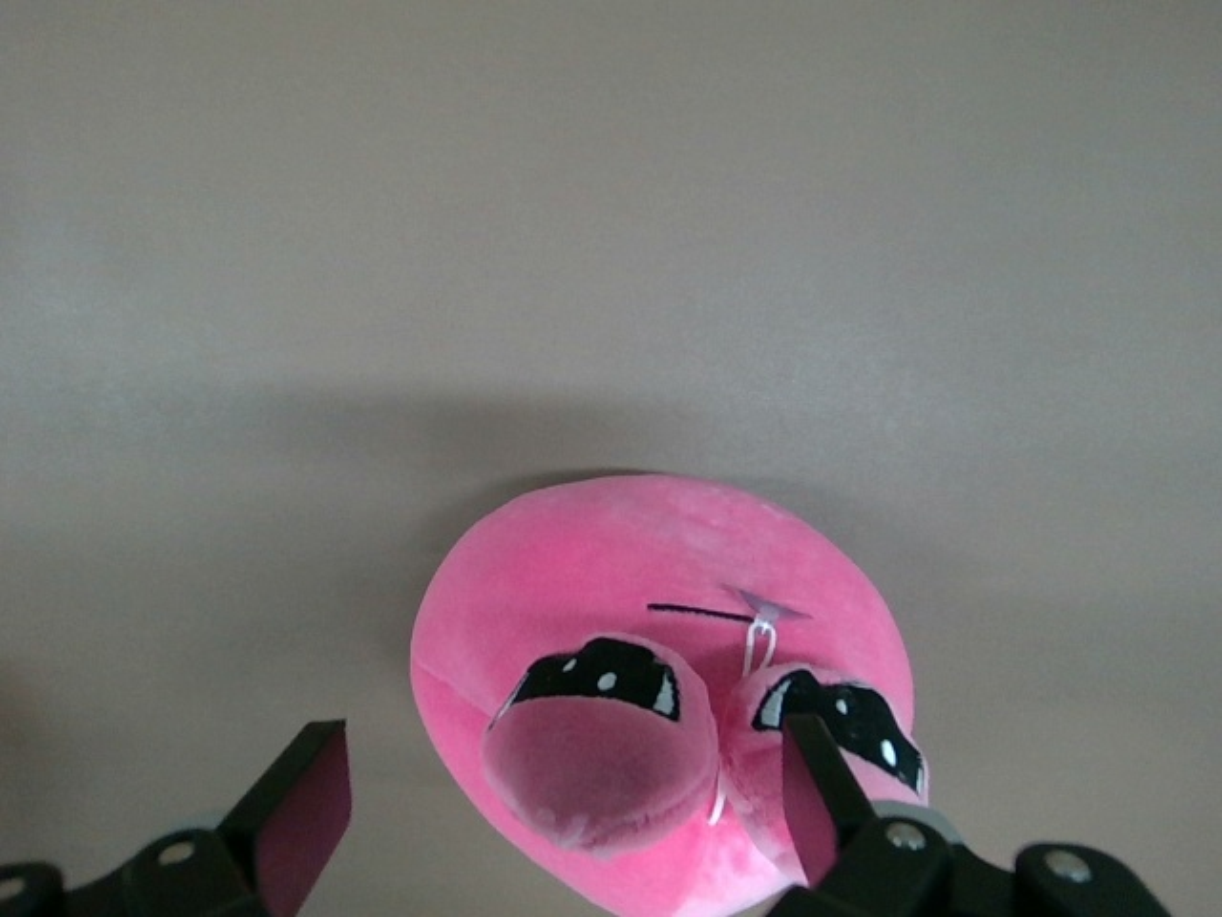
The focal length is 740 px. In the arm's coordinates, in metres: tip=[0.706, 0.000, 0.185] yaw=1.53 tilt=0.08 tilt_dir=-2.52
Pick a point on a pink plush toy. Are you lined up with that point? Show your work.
Pink plush toy: at (621, 635)
Going straight down, the gripper lands at: (581, 673)
Gap right in the picture ~ 0.011 m
Gap up in the picture ~ 0.004 m
Picture right, in the arm's axes = (cos(yaw), sin(yaw)) = (cos(1.53), sin(1.53)) = (0.041, 0.999)
Picture up, in the arm's axes = (-sin(yaw), cos(yaw)) = (-0.999, 0.041)
Move = gap right * picture right + gap up * picture up = 0.011 * (0.041, 0.999) + 0.004 * (-0.999, 0.041) = (-0.004, 0.011) m
Goal = tip + move = (0.706, 0.000) + (-0.004, 0.011) = (0.702, 0.011) m
Length of the move = sqrt((-0.004)**2 + 0.011**2) = 0.012 m
Lined up (within 0.02 m)? 0.012 < 0.02, so yes
